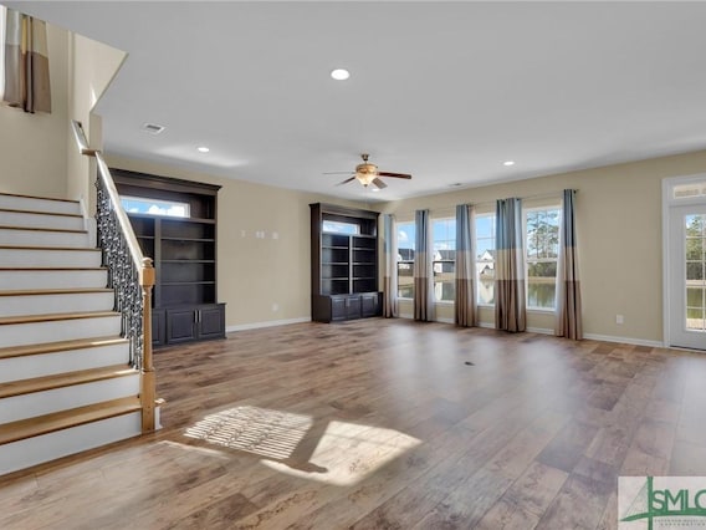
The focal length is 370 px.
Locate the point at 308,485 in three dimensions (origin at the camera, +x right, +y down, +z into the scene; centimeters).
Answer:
(-24, 119, 197)

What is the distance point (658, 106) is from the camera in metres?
3.69

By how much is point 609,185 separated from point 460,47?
4.52m

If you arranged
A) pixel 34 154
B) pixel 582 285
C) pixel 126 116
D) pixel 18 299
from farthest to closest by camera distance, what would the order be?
pixel 582 285, pixel 34 154, pixel 126 116, pixel 18 299

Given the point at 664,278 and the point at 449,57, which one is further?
the point at 664,278

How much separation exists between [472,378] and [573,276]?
3.35 m

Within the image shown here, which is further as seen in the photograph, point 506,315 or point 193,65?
point 506,315

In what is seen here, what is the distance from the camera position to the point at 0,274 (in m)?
2.98

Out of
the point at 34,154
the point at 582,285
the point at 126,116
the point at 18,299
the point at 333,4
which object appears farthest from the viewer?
the point at 582,285

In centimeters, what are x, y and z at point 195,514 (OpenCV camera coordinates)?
(-75, 118, 172)

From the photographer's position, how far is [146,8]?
2.29m

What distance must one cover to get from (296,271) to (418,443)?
5597mm

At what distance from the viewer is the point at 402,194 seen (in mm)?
8110

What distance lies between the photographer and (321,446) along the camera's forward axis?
242 cm

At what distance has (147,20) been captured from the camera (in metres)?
2.41

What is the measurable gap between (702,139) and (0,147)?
8955 millimetres

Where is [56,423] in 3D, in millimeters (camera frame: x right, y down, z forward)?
(-1822, 973, 2223)

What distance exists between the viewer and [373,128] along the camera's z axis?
14.0 feet

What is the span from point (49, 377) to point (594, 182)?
7.24 metres

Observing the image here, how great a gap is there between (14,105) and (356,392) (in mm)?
5675

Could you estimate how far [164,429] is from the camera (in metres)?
2.60

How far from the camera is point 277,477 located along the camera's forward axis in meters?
2.05
